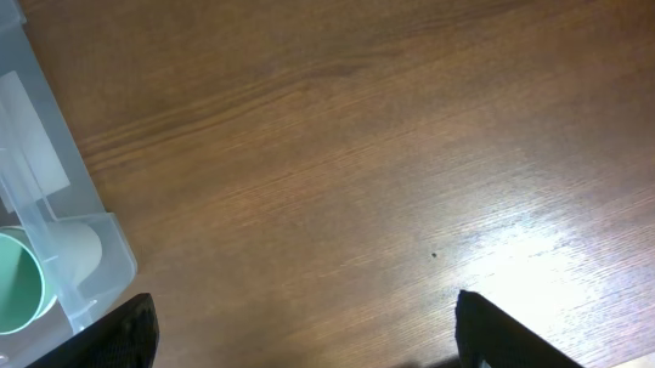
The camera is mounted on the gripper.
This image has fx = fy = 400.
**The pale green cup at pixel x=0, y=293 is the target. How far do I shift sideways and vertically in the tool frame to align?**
Move the gripper 23cm left and 14cm down.

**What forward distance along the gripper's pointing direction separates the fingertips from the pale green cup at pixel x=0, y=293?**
Around 16cm to go.

